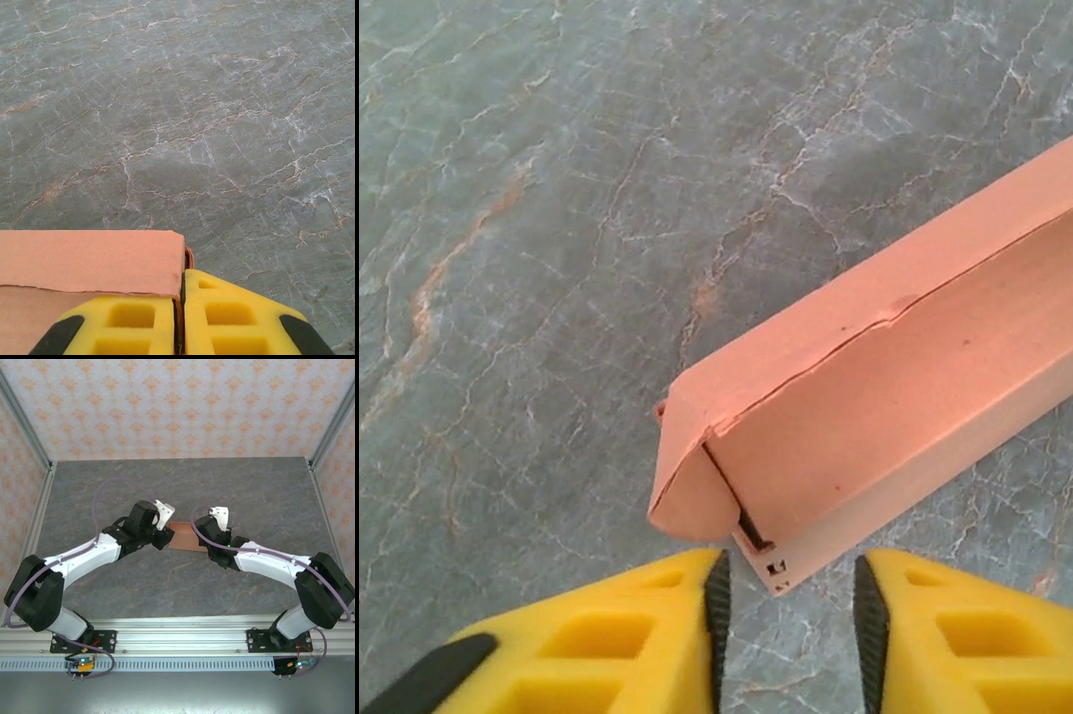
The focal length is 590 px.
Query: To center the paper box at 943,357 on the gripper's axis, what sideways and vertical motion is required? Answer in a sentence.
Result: It needs 3.2 cm to the right and 1.7 cm up.
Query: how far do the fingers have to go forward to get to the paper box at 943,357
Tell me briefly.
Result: 4.5 cm in the pointing direction.
